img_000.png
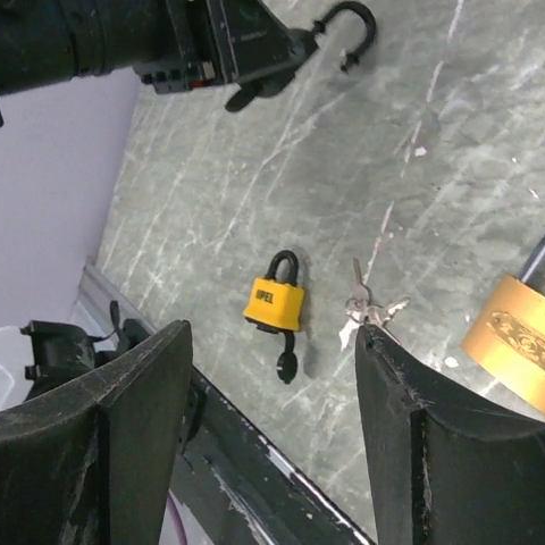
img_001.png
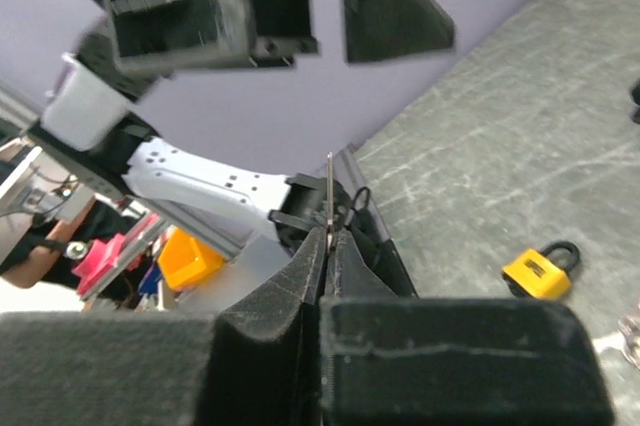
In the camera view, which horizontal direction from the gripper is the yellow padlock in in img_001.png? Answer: right
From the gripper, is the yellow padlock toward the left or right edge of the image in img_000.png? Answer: right
